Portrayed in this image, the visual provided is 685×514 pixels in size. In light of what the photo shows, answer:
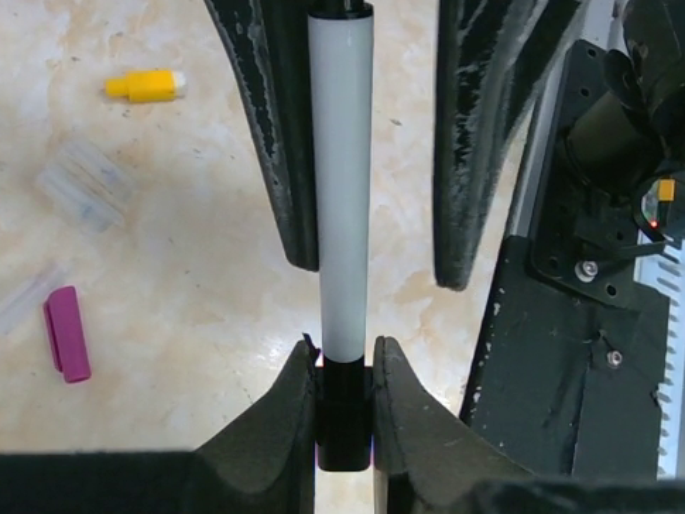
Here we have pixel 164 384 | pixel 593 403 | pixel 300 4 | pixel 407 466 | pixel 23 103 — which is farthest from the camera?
pixel 593 403

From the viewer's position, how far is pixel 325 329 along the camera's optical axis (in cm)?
12.2

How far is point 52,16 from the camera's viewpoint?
333 mm

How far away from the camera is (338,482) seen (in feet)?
0.936

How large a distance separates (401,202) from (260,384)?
134 millimetres

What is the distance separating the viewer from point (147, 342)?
283mm

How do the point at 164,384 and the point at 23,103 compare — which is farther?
the point at 23,103

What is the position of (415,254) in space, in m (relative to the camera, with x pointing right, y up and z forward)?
(0.041, 0.001, 0.344)

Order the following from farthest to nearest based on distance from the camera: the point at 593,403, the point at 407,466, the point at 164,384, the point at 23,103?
the point at 593,403
the point at 23,103
the point at 164,384
the point at 407,466

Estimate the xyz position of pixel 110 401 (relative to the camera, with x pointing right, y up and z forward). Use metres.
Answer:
(-0.103, -0.064, 0.269)

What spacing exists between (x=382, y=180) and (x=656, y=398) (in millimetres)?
203

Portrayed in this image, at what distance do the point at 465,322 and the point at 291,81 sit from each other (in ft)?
0.855

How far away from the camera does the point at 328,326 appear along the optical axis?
121 millimetres

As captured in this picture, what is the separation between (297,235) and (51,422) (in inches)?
7.97

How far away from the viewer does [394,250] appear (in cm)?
34.1

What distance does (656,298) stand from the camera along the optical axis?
1.232 ft

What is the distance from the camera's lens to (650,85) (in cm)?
30.0

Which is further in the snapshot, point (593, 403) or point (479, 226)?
point (593, 403)

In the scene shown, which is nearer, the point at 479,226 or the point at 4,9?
the point at 479,226

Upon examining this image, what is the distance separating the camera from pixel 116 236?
11.74 inches

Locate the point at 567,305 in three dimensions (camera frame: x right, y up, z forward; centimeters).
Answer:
(13.2, -2.9, 35.7)

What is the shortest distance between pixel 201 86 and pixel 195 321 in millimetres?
136

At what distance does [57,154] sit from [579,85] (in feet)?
1.095
